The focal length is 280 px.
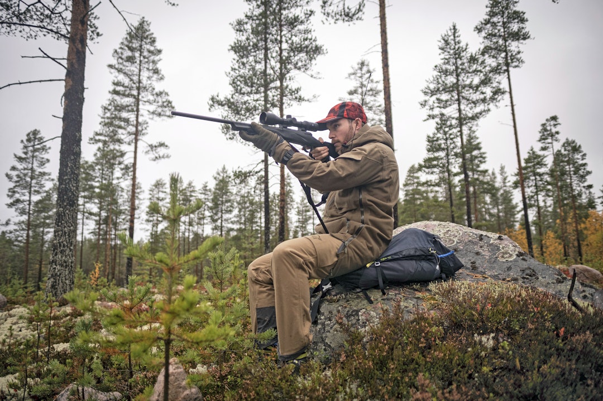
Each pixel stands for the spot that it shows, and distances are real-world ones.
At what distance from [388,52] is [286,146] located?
344 inches

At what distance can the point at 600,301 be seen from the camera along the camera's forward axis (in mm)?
3113

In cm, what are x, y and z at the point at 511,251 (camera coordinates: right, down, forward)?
(369, 90, 494)

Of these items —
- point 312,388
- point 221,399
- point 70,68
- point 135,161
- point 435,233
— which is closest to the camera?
point 312,388

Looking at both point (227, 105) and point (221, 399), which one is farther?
point (227, 105)

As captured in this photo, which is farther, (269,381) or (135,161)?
(135,161)

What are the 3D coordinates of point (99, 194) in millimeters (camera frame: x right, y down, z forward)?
(-17950, -545, 24922)

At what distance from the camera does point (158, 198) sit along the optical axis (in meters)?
34.6

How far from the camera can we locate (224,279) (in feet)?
11.3

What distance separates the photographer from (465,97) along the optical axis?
66.8 ft

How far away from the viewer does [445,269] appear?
367 cm

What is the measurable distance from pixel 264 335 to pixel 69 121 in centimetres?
915

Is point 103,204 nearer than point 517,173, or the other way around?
point 517,173

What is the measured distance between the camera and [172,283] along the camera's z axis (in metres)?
1.56

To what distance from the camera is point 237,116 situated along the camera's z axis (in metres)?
14.5

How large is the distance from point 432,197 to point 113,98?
26.9 m

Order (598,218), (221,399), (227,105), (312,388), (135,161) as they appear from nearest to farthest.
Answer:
(312,388), (221,399), (227,105), (135,161), (598,218)

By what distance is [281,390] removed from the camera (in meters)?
2.10

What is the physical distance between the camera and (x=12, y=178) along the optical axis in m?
27.5

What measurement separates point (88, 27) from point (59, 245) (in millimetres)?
7112

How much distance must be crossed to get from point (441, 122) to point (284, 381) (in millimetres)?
25195

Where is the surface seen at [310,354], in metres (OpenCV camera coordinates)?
(0.08, 1.48, 2.69)

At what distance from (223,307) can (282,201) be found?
1219cm
